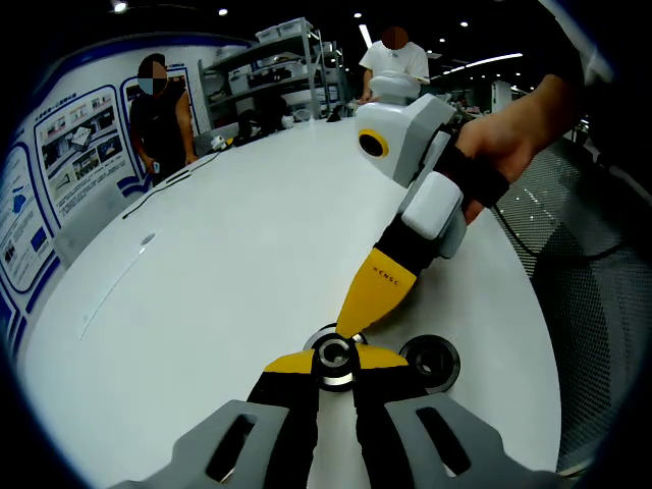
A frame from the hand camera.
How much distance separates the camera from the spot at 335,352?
124 mm.
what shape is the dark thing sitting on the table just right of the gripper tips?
round, like a ring
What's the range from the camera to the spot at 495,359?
Close to 108 mm.
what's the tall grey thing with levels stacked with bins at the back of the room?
it's a storage shelf holding bins and other items.
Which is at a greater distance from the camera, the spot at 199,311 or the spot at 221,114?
The spot at 221,114 is deeper.
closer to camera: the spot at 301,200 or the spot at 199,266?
The spot at 199,266 is the nearer one.
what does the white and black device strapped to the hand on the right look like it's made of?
mostly hard plastic
